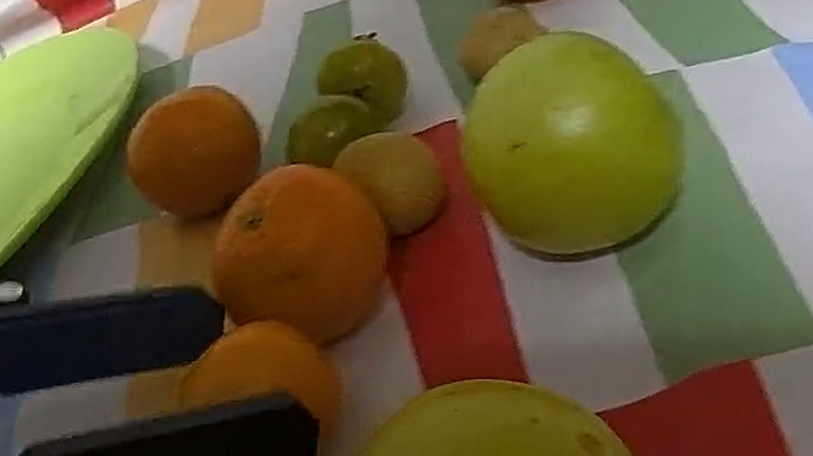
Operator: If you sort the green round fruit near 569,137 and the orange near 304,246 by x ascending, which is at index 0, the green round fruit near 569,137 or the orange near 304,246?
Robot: The orange.
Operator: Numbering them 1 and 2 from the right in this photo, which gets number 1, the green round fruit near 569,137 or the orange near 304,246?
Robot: The green round fruit.
